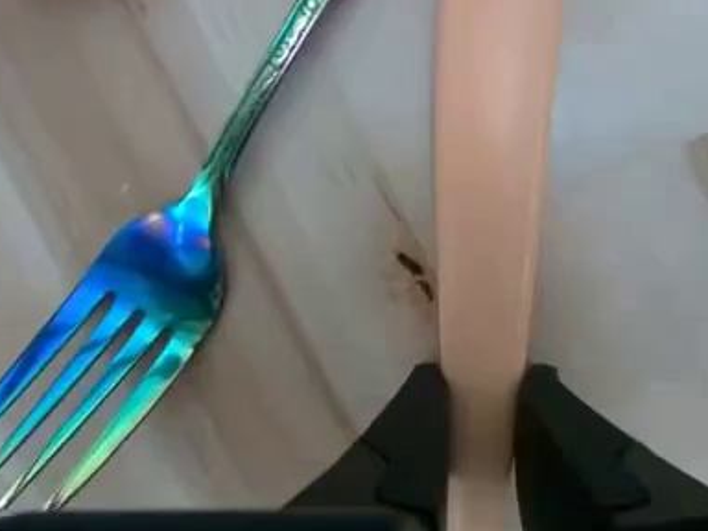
How far is the orange-handled fork at (487, 233) from where the picture was taken in cm? Digits only. 9.2
Range to the blue fork at (122, 345) in cm? Digits only. 10.7
need distance the surface at (423, 94) to the blue fork at (122, 345)
Report lengths in cm. Digits only. 6.8
Can you measure the surface at (209, 218) to the orange-handled fork at (487, 233) in cm? Digits only. 4.8
